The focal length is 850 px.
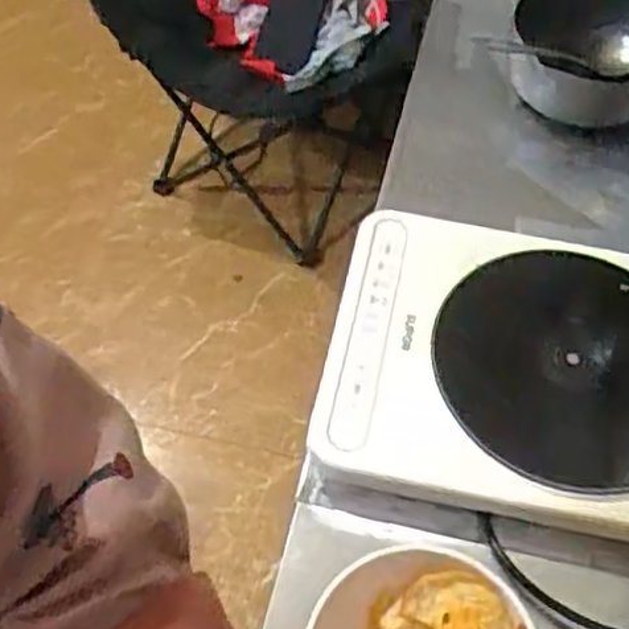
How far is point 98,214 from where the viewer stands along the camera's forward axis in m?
1.721

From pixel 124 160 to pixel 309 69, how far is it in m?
0.516

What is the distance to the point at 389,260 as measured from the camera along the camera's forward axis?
2.281ft

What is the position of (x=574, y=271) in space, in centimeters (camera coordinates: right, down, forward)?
(21.3, -3.5, 68.6)

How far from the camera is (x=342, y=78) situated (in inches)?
56.79

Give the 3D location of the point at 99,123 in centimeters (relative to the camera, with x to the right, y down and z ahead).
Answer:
(-47.7, -42.5, 189.5)

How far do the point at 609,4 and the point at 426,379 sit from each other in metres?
0.512

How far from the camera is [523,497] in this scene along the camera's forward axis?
0.589 metres

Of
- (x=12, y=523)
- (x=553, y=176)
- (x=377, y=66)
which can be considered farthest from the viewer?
(x=377, y=66)

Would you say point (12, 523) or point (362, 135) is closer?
point (12, 523)

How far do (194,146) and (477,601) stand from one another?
1.302 meters

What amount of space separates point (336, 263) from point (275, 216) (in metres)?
0.198

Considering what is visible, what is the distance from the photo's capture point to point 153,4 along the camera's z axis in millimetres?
1517

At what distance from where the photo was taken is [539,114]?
88.4 centimetres

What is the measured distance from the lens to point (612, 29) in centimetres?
91.1

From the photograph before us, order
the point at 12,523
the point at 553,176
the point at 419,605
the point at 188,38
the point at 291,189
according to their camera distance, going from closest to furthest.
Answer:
1. the point at 12,523
2. the point at 419,605
3. the point at 553,176
4. the point at 188,38
5. the point at 291,189

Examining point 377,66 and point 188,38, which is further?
point 188,38

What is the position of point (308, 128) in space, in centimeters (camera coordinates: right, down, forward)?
(-1.1, -34.6, 156.8)

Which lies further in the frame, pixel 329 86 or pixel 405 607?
pixel 329 86

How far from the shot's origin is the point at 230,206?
167.1 centimetres

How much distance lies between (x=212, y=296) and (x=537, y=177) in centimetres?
85.9

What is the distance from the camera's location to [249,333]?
1526 millimetres

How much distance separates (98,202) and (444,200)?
111.1 cm
